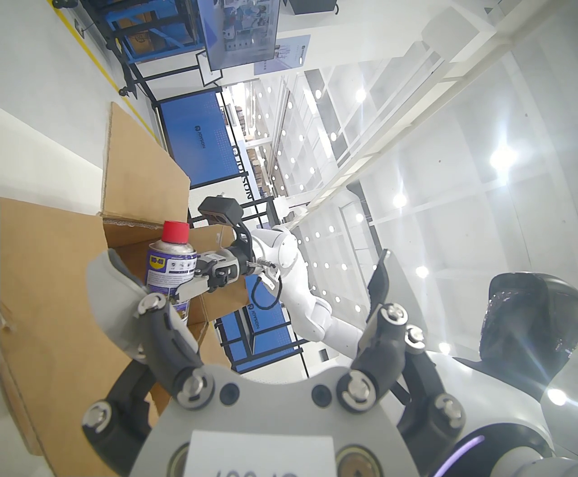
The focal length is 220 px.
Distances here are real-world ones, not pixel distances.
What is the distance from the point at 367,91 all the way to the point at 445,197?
2.707m

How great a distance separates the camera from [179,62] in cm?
270.5

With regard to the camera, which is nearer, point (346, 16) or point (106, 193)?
point (106, 193)

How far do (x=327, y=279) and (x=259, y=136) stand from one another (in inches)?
182.22

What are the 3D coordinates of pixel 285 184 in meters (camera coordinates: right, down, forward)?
(0.267, -1.640, 6.126)

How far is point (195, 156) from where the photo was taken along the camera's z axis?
3.345 meters

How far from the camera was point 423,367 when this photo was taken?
7.2 cm

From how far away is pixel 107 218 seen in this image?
0.711 ft

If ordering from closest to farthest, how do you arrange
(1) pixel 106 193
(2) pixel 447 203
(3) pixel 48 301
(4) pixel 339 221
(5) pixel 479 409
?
(3) pixel 48 301, (1) pixel 106 193, (5) pixel 479 409, (2) pixel 447 203, (4) pixel 339 221

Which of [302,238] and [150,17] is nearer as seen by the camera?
[150,17]

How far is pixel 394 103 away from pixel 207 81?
3.786m

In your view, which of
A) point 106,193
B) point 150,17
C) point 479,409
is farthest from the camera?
point 150,17

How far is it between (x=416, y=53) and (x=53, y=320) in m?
5.743

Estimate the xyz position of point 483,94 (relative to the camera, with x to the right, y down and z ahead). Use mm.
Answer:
(3596, -2567, 3391)

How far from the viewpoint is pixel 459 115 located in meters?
3.801

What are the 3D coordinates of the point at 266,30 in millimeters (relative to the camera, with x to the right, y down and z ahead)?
(-110, -2341, 2265)

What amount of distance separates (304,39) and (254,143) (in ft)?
9.434

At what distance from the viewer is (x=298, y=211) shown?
6618mm

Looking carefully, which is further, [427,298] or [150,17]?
[427,298]

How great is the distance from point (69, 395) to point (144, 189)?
235 mm

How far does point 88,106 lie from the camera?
157.5cm

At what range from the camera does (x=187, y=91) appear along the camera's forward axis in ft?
10.684

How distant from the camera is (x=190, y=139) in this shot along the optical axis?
10.978ft
